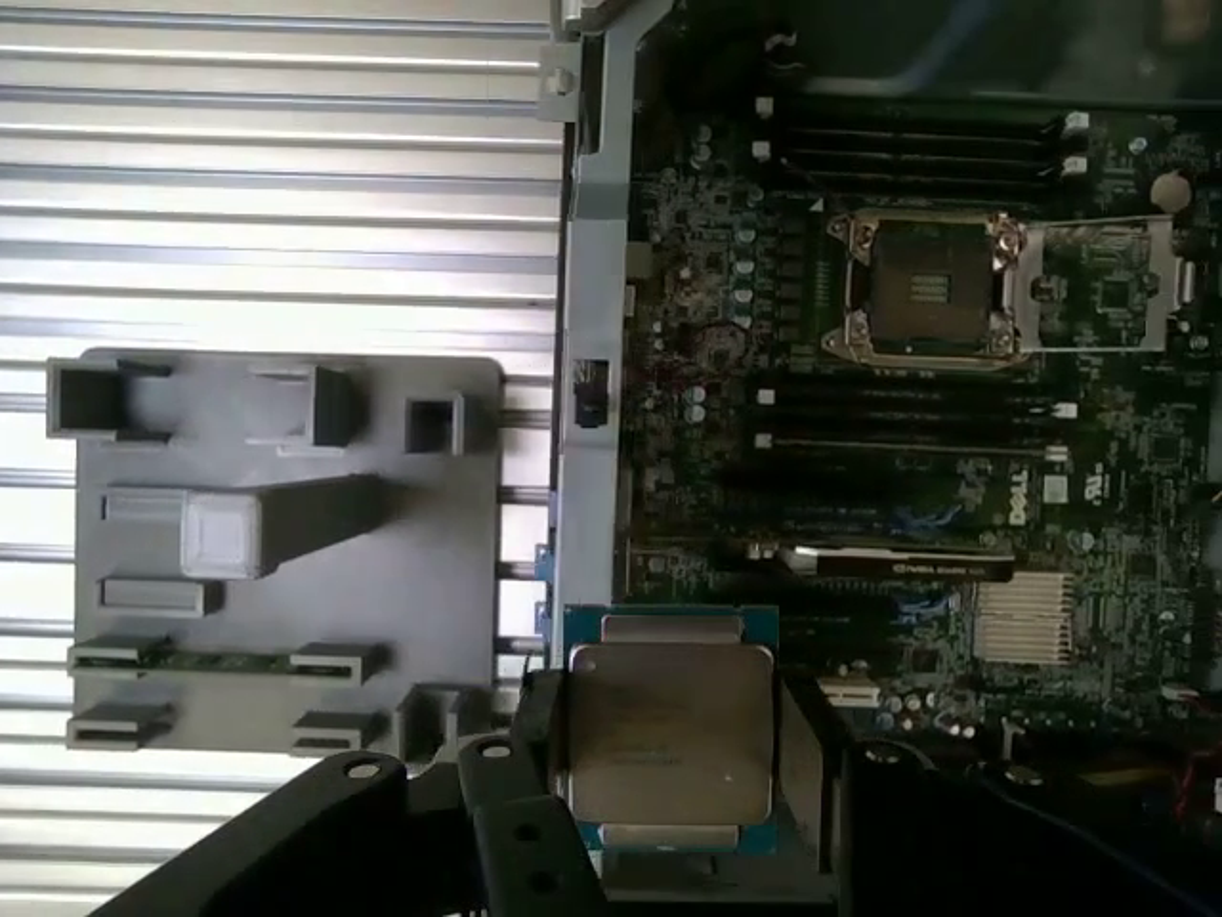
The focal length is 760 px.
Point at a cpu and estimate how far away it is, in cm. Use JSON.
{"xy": [667, 734], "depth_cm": 15.7}
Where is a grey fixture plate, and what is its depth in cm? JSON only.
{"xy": [289, 554], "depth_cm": 27.7}
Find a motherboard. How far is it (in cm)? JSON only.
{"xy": [860, 480], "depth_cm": 36.9}
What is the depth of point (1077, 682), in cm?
37.2
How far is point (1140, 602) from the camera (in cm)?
37.2
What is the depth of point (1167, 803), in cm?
35.9
